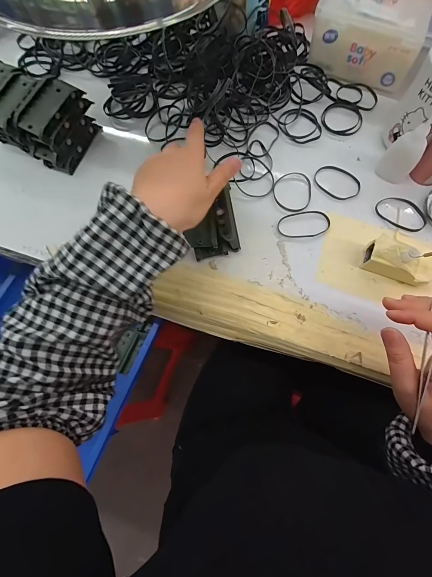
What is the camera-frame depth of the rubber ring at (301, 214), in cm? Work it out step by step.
Opposite edges: (276, 224), (330, 224)
Physical span across the line of sight ≈ 7.5 cm
Apparent span = 330 - 276 = 54 px
Focal length ≈ 260 px
Distance = focal length · physical span / apparent span = 260 · 7.5 / 54 = 36.1 cm
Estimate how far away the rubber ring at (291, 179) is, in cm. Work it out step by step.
Opposite edges: (291, 171), (291, 213)
Physical span across the line of sight ≈ 5.9 cm
Apparent span = 213 - 171 = 42 px
Distance = focal length · physical span / apparent span = 260 · 5.9 / 42 = 36.5 cm
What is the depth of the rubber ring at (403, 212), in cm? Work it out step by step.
Opposite edges: (376, 202), (425, 224)
Physical span across the line of sight ≈ 7.6 cm
Apparent span = √((425 - 376)² + (224 - 202)²) = 54 px
Distance = focal length · physical span / apparent span = 260 · 7.6 / 54 = 36.6 cm
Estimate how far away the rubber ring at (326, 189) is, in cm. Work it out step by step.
Opposite edges: (316, 169), (357, 195)
Physical span across the line of sight ≈ 7.1 cm
Apparent span = √((357 - 316)² + (195 - 169)²) = 49 px
Distance = focal length · physical span / apparent span = 260 · 7.1 / 49 = 37.7 cm
